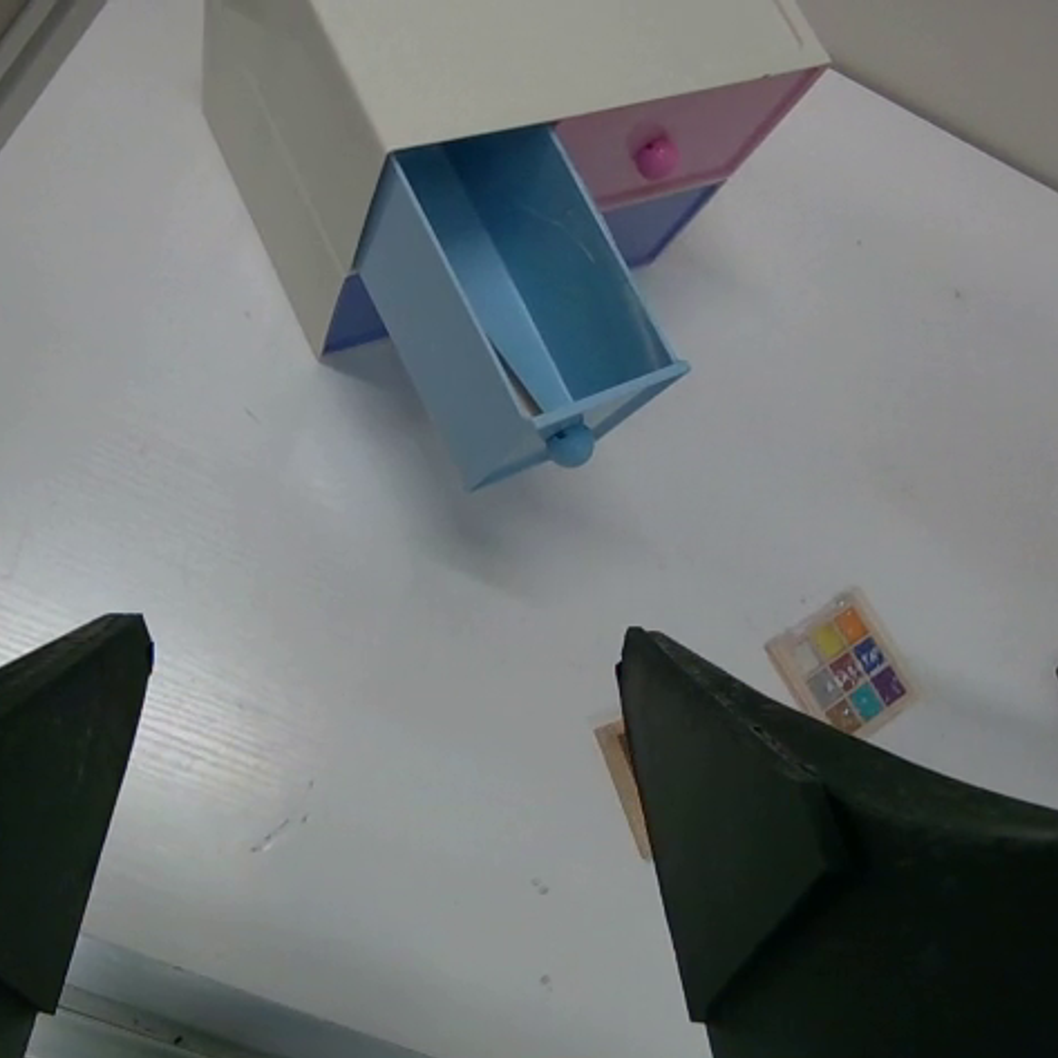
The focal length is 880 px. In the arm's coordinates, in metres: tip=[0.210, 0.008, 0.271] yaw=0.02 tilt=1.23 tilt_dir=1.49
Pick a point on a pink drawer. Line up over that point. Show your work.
Pink drawer: pixel (660, 146)
Going straight down, the gripper lands at: (242, 768)
Error right in the image ≈ 0.155 m
Error up in the image ≈ 0.267 m
Image right, in the arm's axes = (cos(yaw), sin(yaw)) = (cos(0.02), sin(0.02)) = (1.000, 0.020)
Image up, in the arm's axes = (-sin(yaw), cos(yaw)) = (-0.020, 1.000)
Move = error right · image right + error up · image up = 0.155 · (1.000, 0.020) + 0.267 · (-0.020, 1.000) = (0.150, 0.270) m
Target = tip + move = (0.210, 0.008) + (0.150, 0.270) = (0.360, 0.278) m
Distance to move = √(0.150² + 0.270²) = 0.309 m
Lined up before the move (within 0.02 m)? 0.309 ≥ 0.02, so no
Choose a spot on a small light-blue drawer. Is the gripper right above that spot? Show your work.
Small light-blue drawer: pixel (526, 336)
Going straight down, the gripper lands at: (242, 768)
Error right in the image ≈ 0.103 m
Error up in the image ≈ 0.181 m
Image right, in the arm's axes = (cos(yaw), sin(yaw)) = (cos(0.02), sin(0.02)) = (1.000, 0.020)
Image up, in the arm's axes = (-sin(yaw), cos(yaw)) = (-0.020, 1.000)
Move = error right · image right + error up · image up = 0.103 · (1.000, 0.020) + 0.181 · (-0.020, 1.000) = (0.099, 0.183) m
Target = tip + move = (0.210, 0.008) + (0.099, 0.183) = (0.309, 0.191) m
Distance to move = √(0.099² + 0.183²) = 0.208 m
Lined up (within 0.02 m)? 0.208 ≥ 0.02, so no
